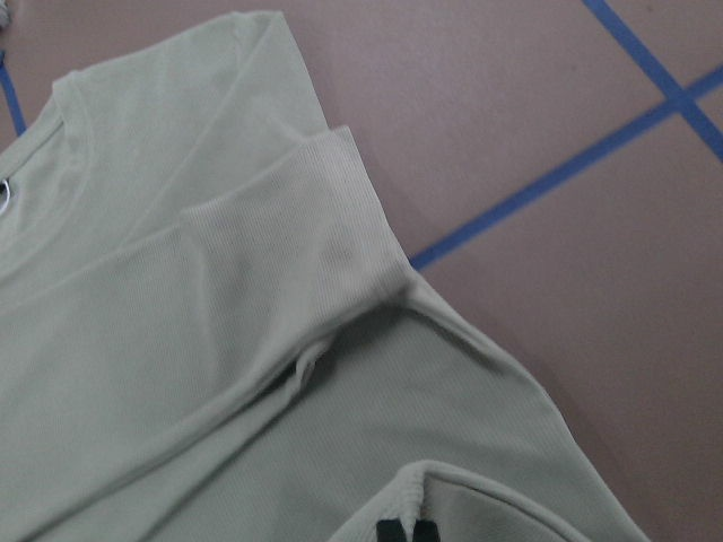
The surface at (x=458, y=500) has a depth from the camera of 21.9 cm.
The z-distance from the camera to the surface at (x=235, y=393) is 32.1 cm.
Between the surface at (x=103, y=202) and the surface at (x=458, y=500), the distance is 32.0 cm.
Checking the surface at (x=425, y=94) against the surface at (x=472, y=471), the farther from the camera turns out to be the surface at (x=425, y=94).
